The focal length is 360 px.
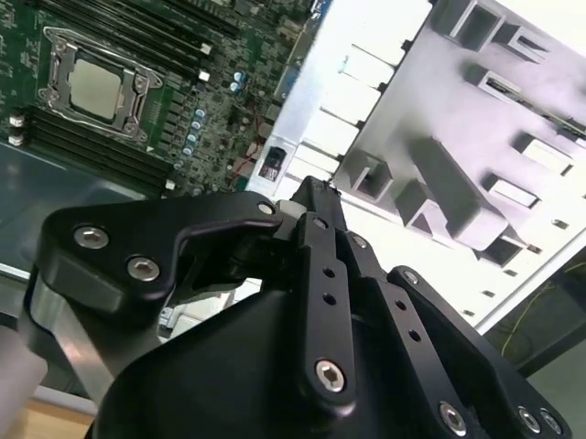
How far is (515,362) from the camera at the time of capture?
174.2 centimetres

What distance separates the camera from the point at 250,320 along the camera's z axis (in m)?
0.08

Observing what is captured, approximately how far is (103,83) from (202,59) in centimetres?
9.6

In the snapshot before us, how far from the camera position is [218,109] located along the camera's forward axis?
0.33 meters

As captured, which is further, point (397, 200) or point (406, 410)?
point (397, 200)

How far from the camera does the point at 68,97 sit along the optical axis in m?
0.33

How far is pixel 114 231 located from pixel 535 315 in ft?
6.20

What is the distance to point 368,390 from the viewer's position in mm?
73

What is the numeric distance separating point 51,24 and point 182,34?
4.35 inches

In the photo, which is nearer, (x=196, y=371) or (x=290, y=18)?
(x=196, y=371)

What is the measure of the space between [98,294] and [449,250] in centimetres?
42.8

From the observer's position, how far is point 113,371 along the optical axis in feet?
0.21

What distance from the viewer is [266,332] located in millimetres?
77

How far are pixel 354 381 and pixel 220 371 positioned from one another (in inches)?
0.95

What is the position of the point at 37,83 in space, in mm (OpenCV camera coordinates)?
(-232, -122, 327)

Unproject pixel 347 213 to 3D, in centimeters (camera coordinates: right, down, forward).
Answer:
(6.3, -0.5, 40.9)

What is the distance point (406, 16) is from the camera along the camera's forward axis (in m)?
0.30

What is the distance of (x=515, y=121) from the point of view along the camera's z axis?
33.9 centimetres

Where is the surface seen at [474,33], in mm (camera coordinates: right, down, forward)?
(143, -144, 280)

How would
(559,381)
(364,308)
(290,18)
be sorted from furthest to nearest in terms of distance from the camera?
1. (559,381)
2. (290,18)
3. (364,308)

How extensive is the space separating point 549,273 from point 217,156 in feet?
1.38

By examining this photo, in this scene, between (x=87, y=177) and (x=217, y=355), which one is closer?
(x=217, y=355)

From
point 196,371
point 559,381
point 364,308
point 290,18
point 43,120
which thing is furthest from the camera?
point 559,381
